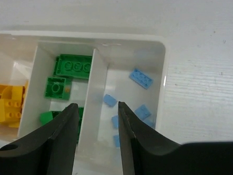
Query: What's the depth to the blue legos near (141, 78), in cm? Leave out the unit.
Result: 29.8
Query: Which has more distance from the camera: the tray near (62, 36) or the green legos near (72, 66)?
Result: green legos
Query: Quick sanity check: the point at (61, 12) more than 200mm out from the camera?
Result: yes
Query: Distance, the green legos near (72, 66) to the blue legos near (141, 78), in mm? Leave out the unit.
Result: 101
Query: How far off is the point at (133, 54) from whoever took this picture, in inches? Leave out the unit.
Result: 10.6
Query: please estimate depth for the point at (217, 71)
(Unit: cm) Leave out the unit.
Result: 28.2
